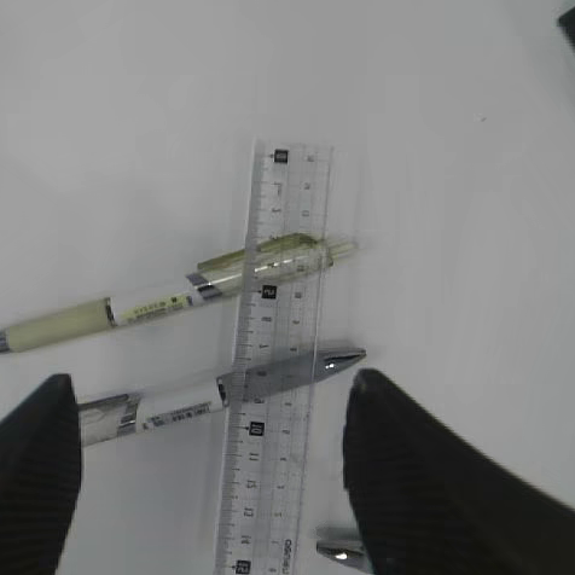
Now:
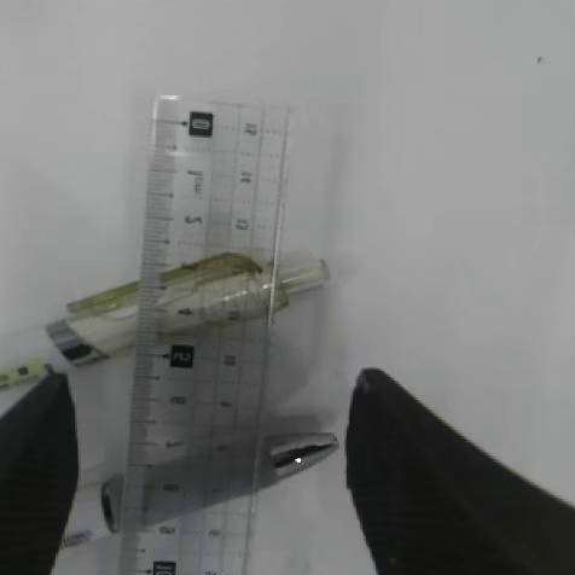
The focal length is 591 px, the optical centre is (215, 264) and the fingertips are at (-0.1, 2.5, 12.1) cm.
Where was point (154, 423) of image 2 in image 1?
[251, 332]
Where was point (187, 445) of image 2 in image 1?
[272, 346]
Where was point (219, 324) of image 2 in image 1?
[291, 273]
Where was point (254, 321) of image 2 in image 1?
[312, 273]
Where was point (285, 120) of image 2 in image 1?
[330, 154]
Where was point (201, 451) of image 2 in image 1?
[280, 350]
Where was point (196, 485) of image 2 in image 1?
[277, 372]
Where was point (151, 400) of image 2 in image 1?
[250, 318]
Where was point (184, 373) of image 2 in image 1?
[270, 302]
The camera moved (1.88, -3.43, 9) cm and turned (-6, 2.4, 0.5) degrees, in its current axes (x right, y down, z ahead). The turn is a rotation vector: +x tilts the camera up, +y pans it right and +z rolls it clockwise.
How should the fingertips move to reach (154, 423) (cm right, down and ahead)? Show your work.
Match in image 1: (251, 332)
Lens distortion: small
Corrected for the turn = (251, 332) rotated by (6, -2.4, -0.5) degrees = (226, 270)
Parallax in y = 270 − 423 = -153 px
Pixels from centre = 270 − 264 = 6 px
Depth = (focal length × move down − pixels from centre × move ahead) / parallax = (591 × (-3.43) − 6 × 9) / (-153) = (-2027.13 − 54) / (-153) = -2081.13 / (-153) = 13.6 cm
Right of the camera = (x − centre x) × depth / focal length = (154 − 215) × 13.6 / 591 = -1.4 cm
Down from the camera = (y − centre y) × depth / focal length = (423 − 264) × 13.6 / 591 = 3.7 cm
Offset = (right, down, depth) − fingertips = (-1.4, 3.7, 13.6) − (-0.1, 2.5, 12.1) = (-1.3, 1.2, 1.5) cm
Would the fingertips close on that exact spot? maybe
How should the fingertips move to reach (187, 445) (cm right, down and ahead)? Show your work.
Match in image 1: (272, 346)
Lens distortion: small
Corrected for the turn = (272, 346) rotated by (6, -2.4, -0.5) degrees = (247, 283)
Parallax in y = 283 − 445 = -162 px
Pixels from centre = 283 − 264 = 19 px
Depth = (focal length × move down − pixels from centre × move ahead) / parallax = (591 × (-3.43) − 19 × 9) / (-162) = (-2027.13 − 171) / (-162) = -2198.13 / (-162) = 13.6 cm
Right of the camera = (x − centre x) × depth / focal length = (187 − 215) × 13.6 / 591 = -0.6 cm
Down from the camera = (y − centre y) × depth / focal length = (445 − 264) × 13.6 / 591 = 4.2 cm
Offset = (right, down, depth) − fingertips = (-0.6, 4.2, 13.6) − (-0.1, 2.5, 12.1) = (-0.5, 1.7, 1.5) cm
Would the fingertips close on that exact spot? no
